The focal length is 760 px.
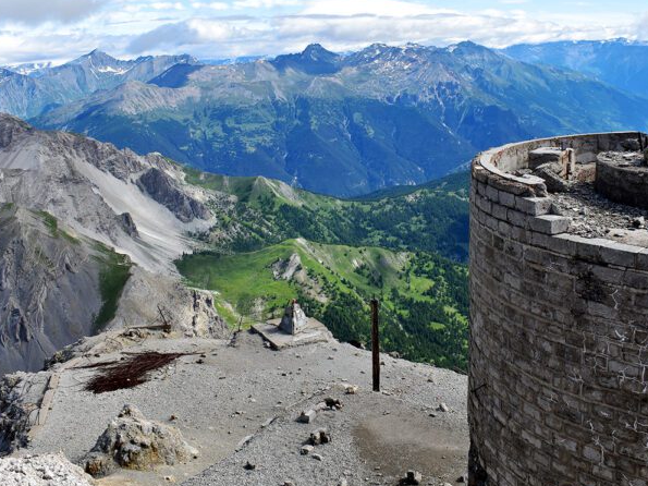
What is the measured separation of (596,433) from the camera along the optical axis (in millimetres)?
13348

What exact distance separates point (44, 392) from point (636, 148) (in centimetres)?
3234

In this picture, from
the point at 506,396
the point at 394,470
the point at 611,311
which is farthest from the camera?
the point at 394,470

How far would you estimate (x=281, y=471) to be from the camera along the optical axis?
2541 centimetres

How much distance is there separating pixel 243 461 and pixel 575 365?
15.6 m

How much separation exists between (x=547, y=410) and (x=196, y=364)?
32.0 m

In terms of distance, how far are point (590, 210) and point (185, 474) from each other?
19.5 metres

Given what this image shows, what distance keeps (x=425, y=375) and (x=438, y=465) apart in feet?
57.0

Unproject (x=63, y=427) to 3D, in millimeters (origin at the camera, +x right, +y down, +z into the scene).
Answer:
(-12146, 8621, 36173)

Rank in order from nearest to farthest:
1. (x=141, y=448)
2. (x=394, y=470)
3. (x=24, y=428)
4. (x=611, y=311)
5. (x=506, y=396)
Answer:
1. (x=611, y=311)
2. (x=506, y=396)
3. (x=394, y=470)
4. (x=141, y=448)
5. (x=24, y=428)

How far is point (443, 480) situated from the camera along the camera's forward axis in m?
24.1

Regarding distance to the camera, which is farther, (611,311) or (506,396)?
(506,396)

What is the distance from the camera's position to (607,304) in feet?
41.5

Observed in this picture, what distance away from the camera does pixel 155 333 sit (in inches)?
2207

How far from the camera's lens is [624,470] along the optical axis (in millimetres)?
13084

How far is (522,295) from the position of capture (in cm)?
1441

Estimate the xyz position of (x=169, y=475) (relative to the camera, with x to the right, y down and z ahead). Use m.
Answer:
(-5.81, 8.75, 29.03)

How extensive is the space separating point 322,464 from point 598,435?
545 inches

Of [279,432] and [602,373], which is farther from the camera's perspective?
[279,432]

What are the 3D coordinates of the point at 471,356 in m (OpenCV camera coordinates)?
(3.50, 2.70, 18.01)

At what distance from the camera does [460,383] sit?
4194 centimetres

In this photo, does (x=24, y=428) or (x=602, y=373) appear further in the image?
(x=24, y=428)

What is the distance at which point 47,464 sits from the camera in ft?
71.9
